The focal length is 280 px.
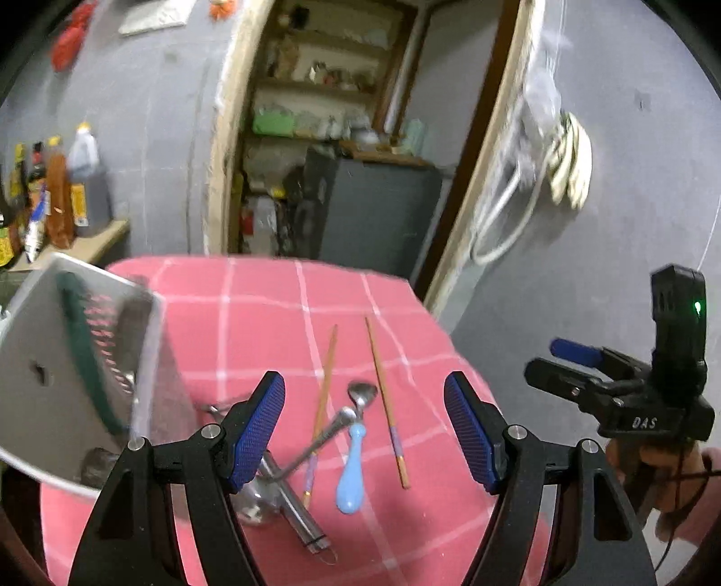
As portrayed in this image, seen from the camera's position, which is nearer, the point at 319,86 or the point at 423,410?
the point at 423,410

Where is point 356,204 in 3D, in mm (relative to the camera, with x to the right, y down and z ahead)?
(-20, -380, 1007)

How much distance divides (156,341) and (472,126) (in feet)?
3.060

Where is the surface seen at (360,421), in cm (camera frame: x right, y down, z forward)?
(-0.2, 11.3, 25.0)

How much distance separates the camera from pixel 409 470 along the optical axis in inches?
8.55

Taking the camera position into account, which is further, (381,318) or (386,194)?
(386,194)

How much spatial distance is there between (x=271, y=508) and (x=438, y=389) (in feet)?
0.741

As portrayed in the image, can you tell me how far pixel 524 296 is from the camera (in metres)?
0.720

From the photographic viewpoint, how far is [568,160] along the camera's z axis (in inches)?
18.03

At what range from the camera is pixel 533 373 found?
146mm

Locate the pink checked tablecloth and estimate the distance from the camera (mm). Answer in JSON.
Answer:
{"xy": [253, 325], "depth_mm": 301}

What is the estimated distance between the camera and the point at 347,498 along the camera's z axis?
18.4cm

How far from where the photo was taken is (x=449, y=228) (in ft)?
2.779

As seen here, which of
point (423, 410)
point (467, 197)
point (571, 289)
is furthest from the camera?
point (467, 197)

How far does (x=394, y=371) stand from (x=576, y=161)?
2.096 feet

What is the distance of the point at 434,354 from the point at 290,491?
252mm

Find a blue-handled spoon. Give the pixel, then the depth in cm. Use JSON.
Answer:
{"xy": [354, 469], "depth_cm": 20.6}

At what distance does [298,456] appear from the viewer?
19.9 centimetres

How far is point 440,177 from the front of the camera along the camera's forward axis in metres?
1.066

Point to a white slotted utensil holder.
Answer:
(59, 374)
